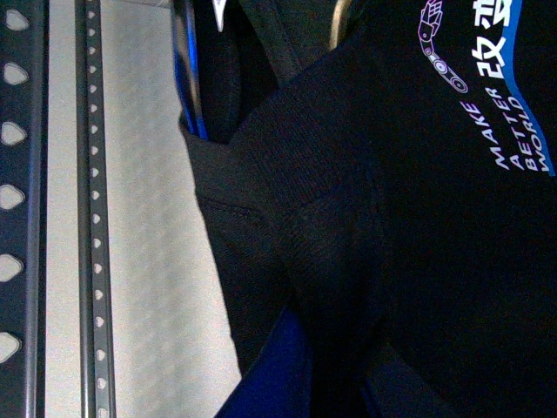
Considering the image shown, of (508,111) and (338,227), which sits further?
(508,111)

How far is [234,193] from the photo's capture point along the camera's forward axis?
8.9 cm

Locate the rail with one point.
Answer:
(18, 173)

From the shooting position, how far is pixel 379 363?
0.221 feet

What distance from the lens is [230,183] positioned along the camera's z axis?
8.9cm

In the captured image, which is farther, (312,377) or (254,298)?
(254,298)

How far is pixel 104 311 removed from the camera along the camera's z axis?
0.77 meters

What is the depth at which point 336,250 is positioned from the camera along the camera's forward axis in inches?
2.86

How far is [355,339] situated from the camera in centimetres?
6.9

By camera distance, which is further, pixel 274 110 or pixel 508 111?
pixel 508 111

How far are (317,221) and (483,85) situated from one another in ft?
0.76

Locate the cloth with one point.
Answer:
(419, 244)

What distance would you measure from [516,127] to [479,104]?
2.9cm

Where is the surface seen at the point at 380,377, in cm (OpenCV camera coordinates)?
(1.9, 3.1, 6.5)

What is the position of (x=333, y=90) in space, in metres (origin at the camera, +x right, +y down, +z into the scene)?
(0.013, -0.030, 0.083)

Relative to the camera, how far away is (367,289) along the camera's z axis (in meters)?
0.07

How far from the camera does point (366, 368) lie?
2.61 inches
